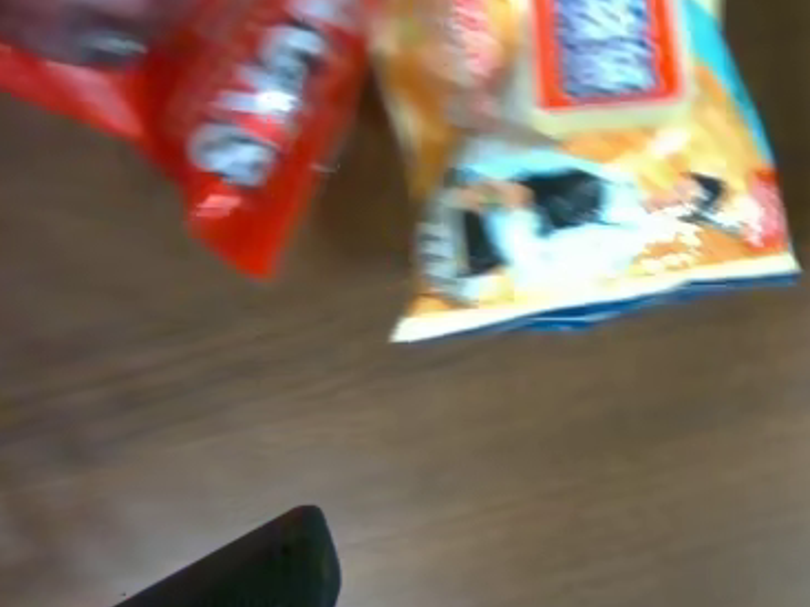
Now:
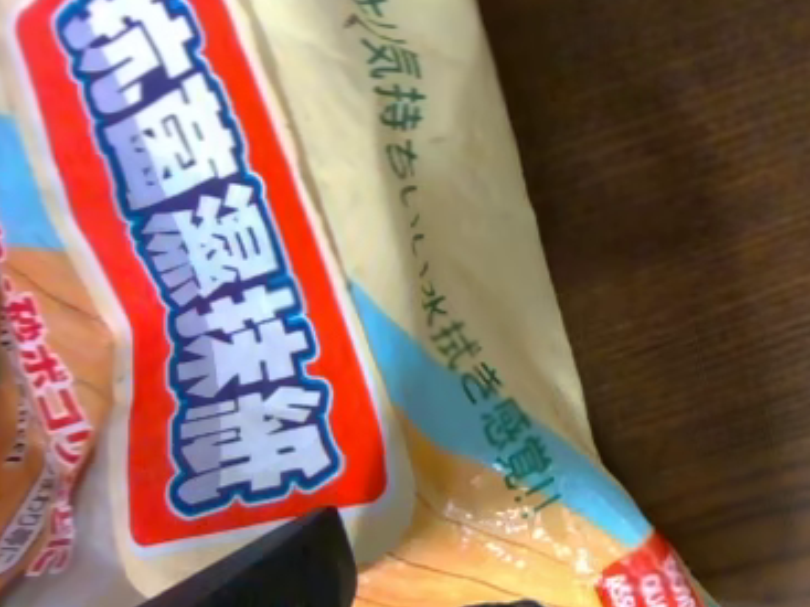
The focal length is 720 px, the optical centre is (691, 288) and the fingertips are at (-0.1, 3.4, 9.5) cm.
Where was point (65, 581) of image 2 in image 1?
[492, 128]
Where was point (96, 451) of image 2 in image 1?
[503, 69]
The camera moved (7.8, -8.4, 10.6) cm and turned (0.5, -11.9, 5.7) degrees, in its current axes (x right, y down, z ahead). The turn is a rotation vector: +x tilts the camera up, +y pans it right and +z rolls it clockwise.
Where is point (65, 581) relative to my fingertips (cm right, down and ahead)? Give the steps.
In image 1: (492, 128)
Lens distortion: small
Without the rotation = (492, 128) rotated by (-0.5, 11.9, -5.7) degrees = (632, 153)
Shift in x = 632 - 65 = 567 px
Pixels from centre = 632 - 691 = -59 px
Depth = (focal length · move right - pixels from centre · move ahead) / shift = (720 · 7.8 - (-59) · 10.6) / 567 = (5616 - (-625.4)) / 567 = 6241.4 / 567 = 11.0 cm
Right of the camera = (x - centre x) · depth / focal length = (65 - 691) · 11.0 / 720 = -9.6 cm
Down from the camera = (y - centre y) · depth / focal length = (581 - 288) · 11.0 / 720 = 4.5 cm
Offset = (right, down, depth) - fingertips = (-9.6, 4.5, 11.0) - (-0.1, 3.4, 9.5) = (-9.5, 1.1, 1.5) cm
Between the fingers? no
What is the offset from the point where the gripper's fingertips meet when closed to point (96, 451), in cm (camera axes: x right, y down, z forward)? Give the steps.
In image 1: (503, 69)
Lens distortion: small
Without the rotation = (503, 69) rotated by (-0.5, 11.9, -5.7) degrees = (637, 95)
Shift in x = 637 - 96 = 541 px
Pixels from centre = 637 - 691 = -54 px
Depth = (focal length · move right - pixels from centre · move ahead) / shift = (720 · 7.8 - (-54) · 10.6) / 541 = (5616 - (-572.4)) / 541 = 6188.4 / 541 = 11.4 cm
Right of the camera ≈ -9.6 cm
Down from the camera ≈ 2.6 cm
Offset = (right, down, depth) - fingertips = (-9.6, 2.6, 11.4) - (-0.1, 3.4, 9.5) = (-9.5, -0.8, 1.9) cm
Between the fingers? no
